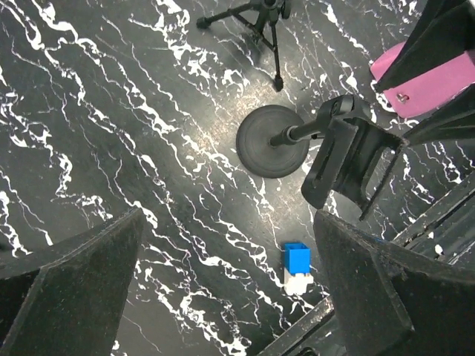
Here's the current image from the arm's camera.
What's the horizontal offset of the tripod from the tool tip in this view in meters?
right: 0.052 m
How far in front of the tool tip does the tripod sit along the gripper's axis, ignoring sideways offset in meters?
0.309 m
